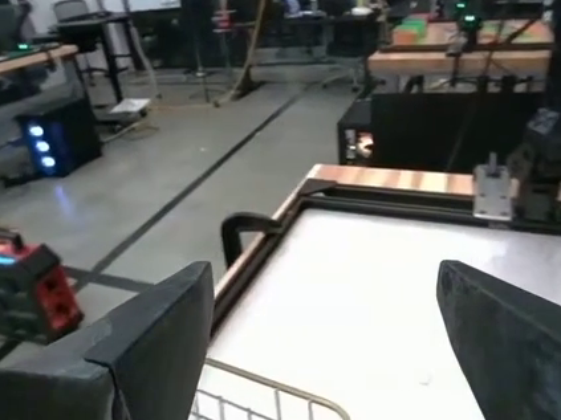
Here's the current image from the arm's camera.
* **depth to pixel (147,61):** 5.3 meters
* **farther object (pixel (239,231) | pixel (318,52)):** pixel (318,52)
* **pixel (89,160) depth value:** 3.6 meters
